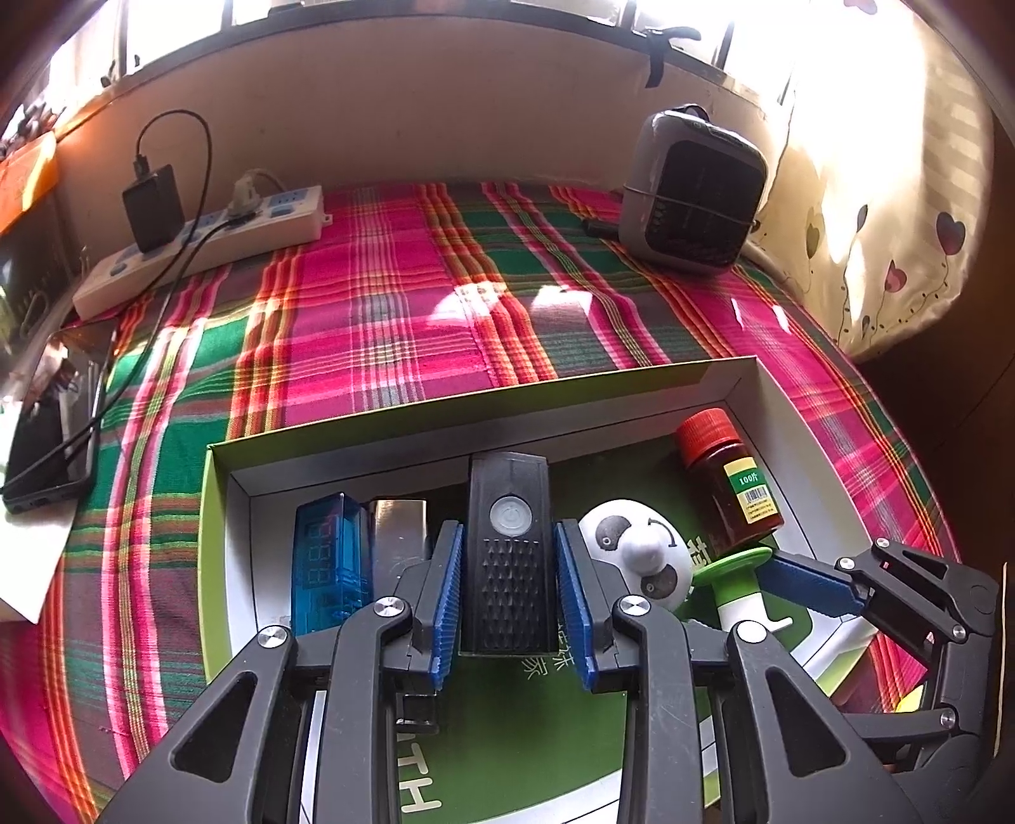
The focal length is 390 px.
[request] To push the grey fan heater aside, should the gripper travel along the left or right part of the frame?
[reply] right
[request] If this shot were printed on clear film and looked at from the back, would the blue meter appear on the right or left of the grey fan heater?
[reply] right
[request] Would you need to subtract from the blue meter's x-coordinate to reach the centre's x?
[reply] no
[request] Which way should the green-lined white box @ (228, 482) be pushed to move it toward the middle of the photo, right or left?
[reply] right
[request] Which direction, left or right in the image, do you nudge the red cap @ (707, 434) to move it nearer the silver block @ (399, 526)?
[reply] left
